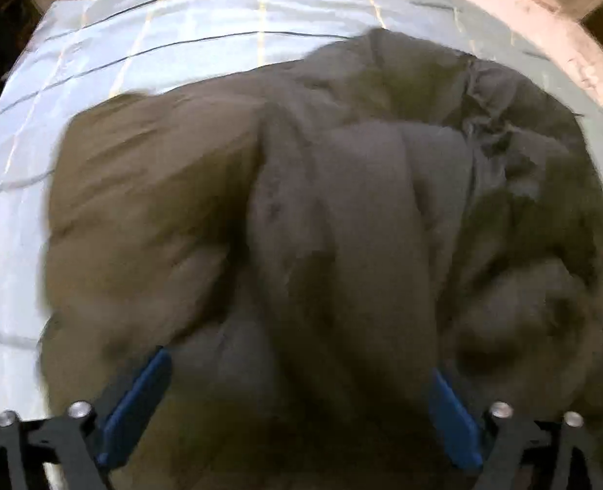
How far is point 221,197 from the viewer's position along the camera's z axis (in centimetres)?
15.5

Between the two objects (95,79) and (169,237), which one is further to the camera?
(95,79)

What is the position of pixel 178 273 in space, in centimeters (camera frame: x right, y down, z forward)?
(-6.2, 1.4, 14.2)

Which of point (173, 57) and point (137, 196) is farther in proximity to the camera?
point (173, 57)

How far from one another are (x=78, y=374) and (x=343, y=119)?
0.708ft

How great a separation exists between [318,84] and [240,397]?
0.644 feet

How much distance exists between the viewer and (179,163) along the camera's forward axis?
151 millimetres

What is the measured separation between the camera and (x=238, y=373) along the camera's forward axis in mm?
131

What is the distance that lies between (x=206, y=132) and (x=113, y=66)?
19.9 cm

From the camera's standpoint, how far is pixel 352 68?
0.621ft

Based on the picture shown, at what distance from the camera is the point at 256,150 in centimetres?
16.3

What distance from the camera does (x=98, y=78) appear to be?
220 mm

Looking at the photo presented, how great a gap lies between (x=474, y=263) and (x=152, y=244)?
18.3 cm

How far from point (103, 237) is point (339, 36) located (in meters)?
0.29

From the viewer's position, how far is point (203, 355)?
13.1 centimetres

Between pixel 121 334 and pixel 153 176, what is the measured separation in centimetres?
8.7

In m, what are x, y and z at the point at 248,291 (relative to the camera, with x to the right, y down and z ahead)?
(-0.027, 0.023, 0.149)

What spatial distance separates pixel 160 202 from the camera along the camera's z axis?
145 mm

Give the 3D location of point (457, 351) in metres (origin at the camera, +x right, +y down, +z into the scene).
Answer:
(0.091, 0.060, 0.148)

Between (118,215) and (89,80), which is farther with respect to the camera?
(89,80)

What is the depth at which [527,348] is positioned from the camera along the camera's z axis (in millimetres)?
150
